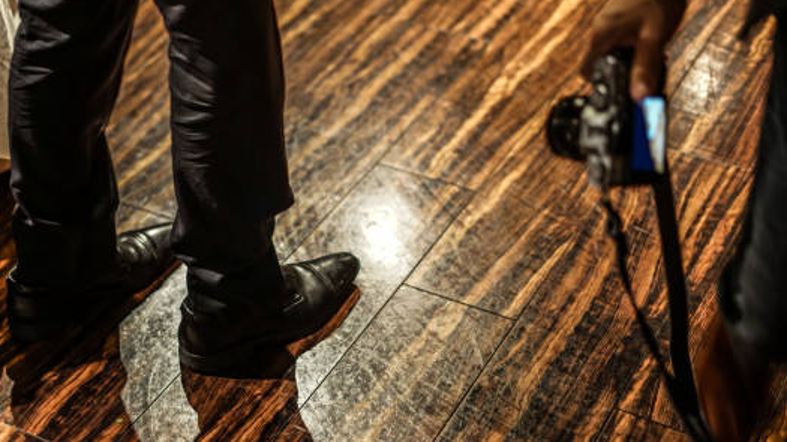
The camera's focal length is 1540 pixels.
For my lab report, what is the width of the black leather shoe near <275, 325>? 0.10 m
For my lab report, what is the width of the dslr camera near <610, 128>? 0.13 m
Of the black leather shoe near <275, 325> and the camera strap near <678, 319>, which lies nearer to the camera? the camera strap
